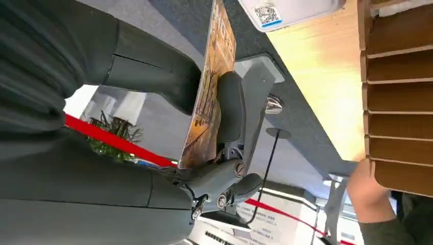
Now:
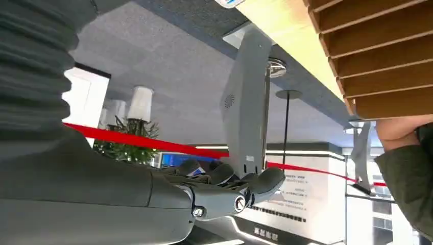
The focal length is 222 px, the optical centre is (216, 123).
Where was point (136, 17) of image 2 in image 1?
[151, 22]
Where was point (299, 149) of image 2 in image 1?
[276, 189]
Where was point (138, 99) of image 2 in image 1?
[129, 100]
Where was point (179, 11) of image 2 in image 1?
[195, 28]
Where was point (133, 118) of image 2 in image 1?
[119, 117]
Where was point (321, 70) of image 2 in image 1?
[329, 120]
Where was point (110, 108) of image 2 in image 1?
[98, 102]
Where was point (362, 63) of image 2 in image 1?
[399, 126]
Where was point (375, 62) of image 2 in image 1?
[414, 129]
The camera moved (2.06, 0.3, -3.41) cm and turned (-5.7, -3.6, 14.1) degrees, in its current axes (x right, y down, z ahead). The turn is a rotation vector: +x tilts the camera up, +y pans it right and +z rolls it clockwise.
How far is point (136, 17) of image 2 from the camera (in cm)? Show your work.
Same point in image 1: (151, 22)
Lens distortion: small
Corrected for the turn = (151, 22) rotated by (5.7, 3.6, -14.1) degrees = (137, 15)
Parallax in y = 15 - 17 = -2 px, too small to triangulate
Estimated depth ≈ 151.1 cm
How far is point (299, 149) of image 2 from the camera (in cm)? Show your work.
Same point in image 1: (276, 189)
Lens distortion: small
Corrected for the turn = (276, 189) rotated by (5.7, 3.6, -14.1) degrees = (301, 149)
Parallax in x = 301 - 299 = 2 px, too small to triangulate
Estimated depth ≈ 508.1 cm
